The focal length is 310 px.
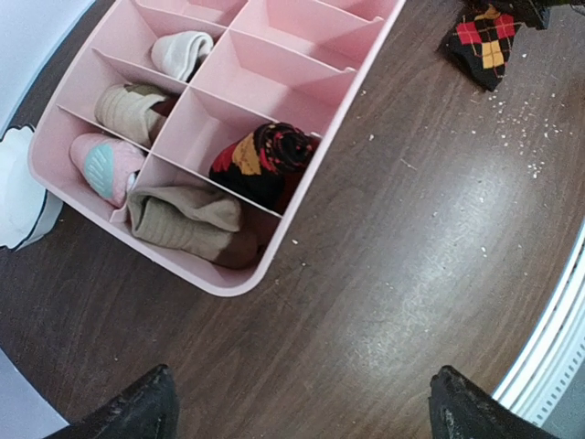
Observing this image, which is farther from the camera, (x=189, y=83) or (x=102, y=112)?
(x=102, y=112)

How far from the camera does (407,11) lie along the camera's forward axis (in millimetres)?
284

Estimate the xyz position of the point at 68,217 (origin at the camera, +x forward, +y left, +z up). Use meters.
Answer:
(0.273, 0.256, 0.013)

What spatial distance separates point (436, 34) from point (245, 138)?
264mm

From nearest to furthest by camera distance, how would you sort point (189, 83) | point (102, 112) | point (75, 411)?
point (189, 83) < point (102, 112) < point (75, 411)

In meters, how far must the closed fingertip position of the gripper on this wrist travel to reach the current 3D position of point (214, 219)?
0.134

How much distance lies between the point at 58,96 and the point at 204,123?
0.465 ft

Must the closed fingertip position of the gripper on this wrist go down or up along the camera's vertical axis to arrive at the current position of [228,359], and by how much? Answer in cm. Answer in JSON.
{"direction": "down", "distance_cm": 7.2}

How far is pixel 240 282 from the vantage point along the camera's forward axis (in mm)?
197

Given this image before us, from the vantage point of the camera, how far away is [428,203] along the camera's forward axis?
0.278 meters

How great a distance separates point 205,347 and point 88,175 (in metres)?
0.193

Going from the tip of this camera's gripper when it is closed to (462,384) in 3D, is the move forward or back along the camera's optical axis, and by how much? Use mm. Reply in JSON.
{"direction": "back", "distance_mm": 18}

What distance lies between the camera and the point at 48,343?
0.885ft

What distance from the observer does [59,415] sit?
0.267 metres

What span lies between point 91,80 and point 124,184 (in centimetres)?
12.4

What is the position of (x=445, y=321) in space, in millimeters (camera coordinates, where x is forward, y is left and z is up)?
(276, -145, -92)

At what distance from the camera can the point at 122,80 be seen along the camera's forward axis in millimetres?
252

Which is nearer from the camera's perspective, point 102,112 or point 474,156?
point 102,112

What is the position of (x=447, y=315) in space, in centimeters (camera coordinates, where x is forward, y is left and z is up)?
(27.6, -14.7, -8.6)

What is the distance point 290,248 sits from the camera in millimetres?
276

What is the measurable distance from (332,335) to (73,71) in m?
0.338

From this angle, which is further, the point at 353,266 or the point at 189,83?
the point at 353,266

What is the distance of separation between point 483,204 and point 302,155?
0.677 feet

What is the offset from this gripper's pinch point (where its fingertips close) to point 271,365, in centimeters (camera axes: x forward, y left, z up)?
(18.0, 2.8, -7.6)

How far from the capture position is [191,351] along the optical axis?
27.2 cm

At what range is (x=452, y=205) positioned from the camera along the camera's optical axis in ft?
0.915

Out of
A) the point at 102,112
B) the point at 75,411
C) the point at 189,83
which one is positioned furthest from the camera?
the point at 75,411
